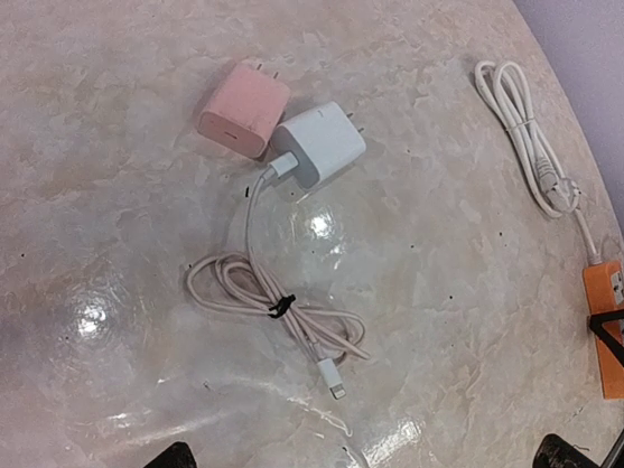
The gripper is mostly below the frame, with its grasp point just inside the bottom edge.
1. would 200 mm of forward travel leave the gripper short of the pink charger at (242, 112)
No.
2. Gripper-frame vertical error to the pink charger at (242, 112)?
77 mm up.
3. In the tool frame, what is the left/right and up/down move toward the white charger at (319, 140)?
23 mm to the left; 57 mm up.
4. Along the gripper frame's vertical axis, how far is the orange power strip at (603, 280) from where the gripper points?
93 mm down.
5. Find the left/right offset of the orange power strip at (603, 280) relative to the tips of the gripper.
271 mm to the right.
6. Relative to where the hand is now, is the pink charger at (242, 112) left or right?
Left.
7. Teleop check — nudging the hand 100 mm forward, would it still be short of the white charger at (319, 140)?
Yes.
